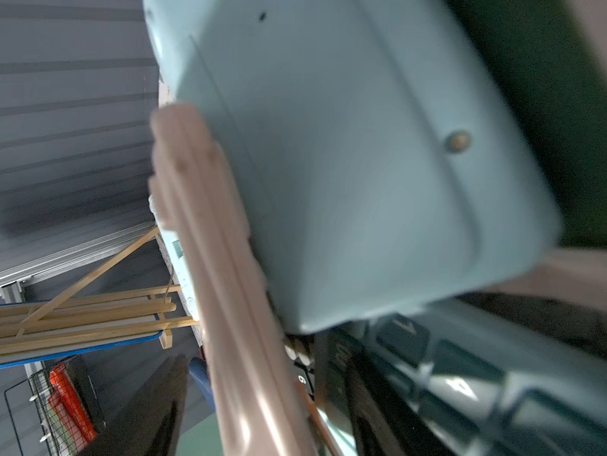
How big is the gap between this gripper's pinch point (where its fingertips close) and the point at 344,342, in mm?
30

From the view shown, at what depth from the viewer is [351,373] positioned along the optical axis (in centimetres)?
9.3

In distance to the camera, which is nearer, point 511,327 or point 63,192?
point 511,327

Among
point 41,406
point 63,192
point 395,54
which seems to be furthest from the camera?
point 41,406

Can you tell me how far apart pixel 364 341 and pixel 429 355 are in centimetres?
2.2

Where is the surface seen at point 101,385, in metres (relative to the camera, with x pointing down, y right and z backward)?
(0.394, -0.541, -0.621)

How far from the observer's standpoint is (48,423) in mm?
521

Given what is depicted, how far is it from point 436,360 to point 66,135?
0.47 meters

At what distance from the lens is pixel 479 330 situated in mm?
71

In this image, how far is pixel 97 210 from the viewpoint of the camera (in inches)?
20.96

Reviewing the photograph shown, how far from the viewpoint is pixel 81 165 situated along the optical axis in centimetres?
38.4

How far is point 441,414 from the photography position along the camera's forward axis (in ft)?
0.27

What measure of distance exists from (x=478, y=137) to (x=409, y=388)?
7.4 centimetres

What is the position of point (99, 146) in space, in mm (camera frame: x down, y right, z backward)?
(-123, -329, -369)

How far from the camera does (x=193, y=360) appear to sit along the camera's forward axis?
1.797 feet

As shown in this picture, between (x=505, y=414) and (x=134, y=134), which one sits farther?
(x=134, y=134)

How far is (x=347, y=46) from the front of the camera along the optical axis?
0.164 ft

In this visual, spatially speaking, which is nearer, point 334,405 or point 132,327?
point 334,405

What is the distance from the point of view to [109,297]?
48.5 centimetres

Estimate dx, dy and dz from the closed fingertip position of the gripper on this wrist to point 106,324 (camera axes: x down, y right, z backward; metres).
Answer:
(0.111, -0.339, -0.317)

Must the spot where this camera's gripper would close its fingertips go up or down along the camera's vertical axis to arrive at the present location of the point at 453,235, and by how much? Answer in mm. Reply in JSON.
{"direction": "up", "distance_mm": 48}

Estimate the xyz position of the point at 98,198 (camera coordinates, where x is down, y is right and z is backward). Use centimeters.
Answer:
(-5.9, -44.2, -49.2)

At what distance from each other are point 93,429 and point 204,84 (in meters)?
0.75

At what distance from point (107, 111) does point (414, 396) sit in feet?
1.43

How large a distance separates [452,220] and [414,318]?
41 mm

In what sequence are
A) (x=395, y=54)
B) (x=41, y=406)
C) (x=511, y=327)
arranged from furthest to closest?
(x=41, y=406) > (x=511, y=327) > (x=395, y=54)

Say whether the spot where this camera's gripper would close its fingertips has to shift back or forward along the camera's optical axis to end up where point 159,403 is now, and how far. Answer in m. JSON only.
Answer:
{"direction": "back", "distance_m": 0.028}
